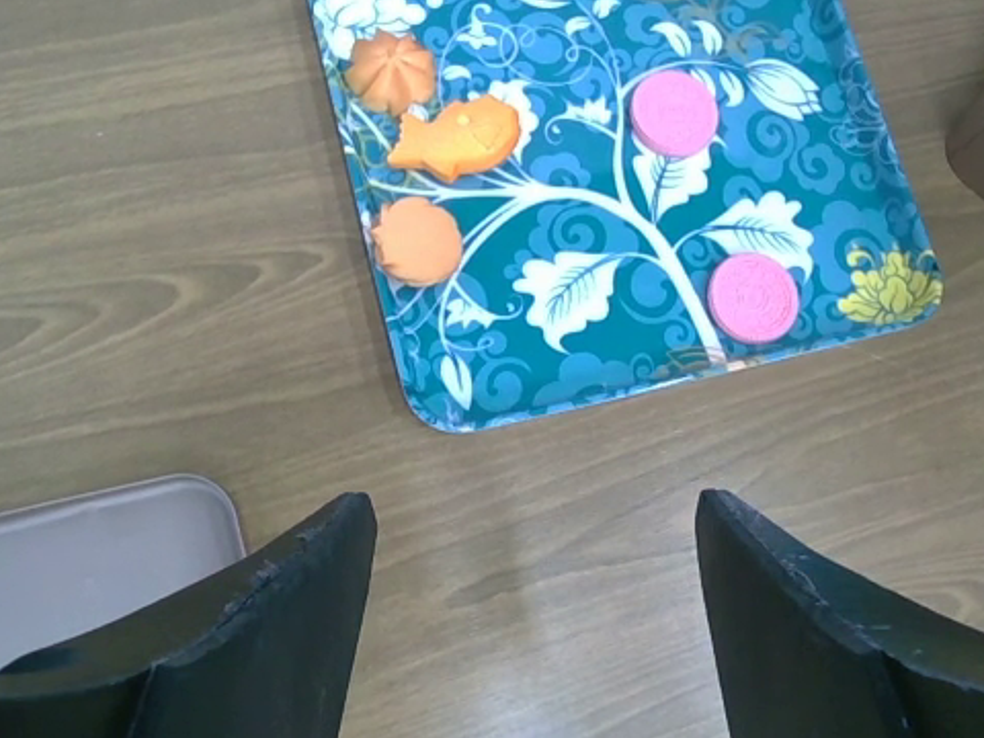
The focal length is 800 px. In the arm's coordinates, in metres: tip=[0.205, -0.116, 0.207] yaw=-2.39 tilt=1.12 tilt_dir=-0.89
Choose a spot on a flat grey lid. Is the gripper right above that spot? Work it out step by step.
Flat grey lid: at (44, 575)
Going straight down, the gripper lands at: (472, 563)
Error right in the picture ≈ -0.167 m
Error up in the picture ≈ -0.006 m
Picture right, in the arm's axes = (cos(yaw), sin(yaw)) = (cos(-2.39), sin(-2.39)) = (-0.731, -0.683)
Picture up, in the arm's axes = (-sin(yaw), cos(yaw)) = (0.683, -0.731)
Move = error right × picture right + error up × picture up = -0.167 × (-0.731, -0.683) + (-0.006) × (0.683, -0.731) = (0.118, 0.118) m
New position = tip + move = (0.205, -0.116) + (0.118, 0.118) = (0.323, 0.002) m
Distance to move = √(0.118² + 0.118²) = 0.167 m
Lined up (within 0.02 m)? 0.167 ≥ 0.02, so no
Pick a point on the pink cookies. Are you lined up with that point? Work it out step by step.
Pink cookies: at (673, 115)
Going straight down, the gripper lands at: (472, 563)
Error right in the picture ≈ 0.094 m
Error up in the picture ≈ 0.215 m
Picture right, in the arm's axes = (cos(yaw), sin(yaw)) = (cos(-2.39), sin(-2.39)) = (-0.731, -0.683)
Picture up, in the arm's axes = (-sin(yaw), cos(yaw)) = (0.683, -0.731)
Move = error right × picture right + error up × picture up = 0.094 × (-0.731, -0.683) + 0.215 × (0.683, -0.731) = (0.078, -0.221) m
New position = tip + move = (0.205, -0.116) + (0.078, -0.221) = (0.283, -0.337) m
Distance to move = √(0.078² + (-0.221)²) = 0.234 m
Lined up (within 0.02 m)? 0.234 ≥ 0.02, so no
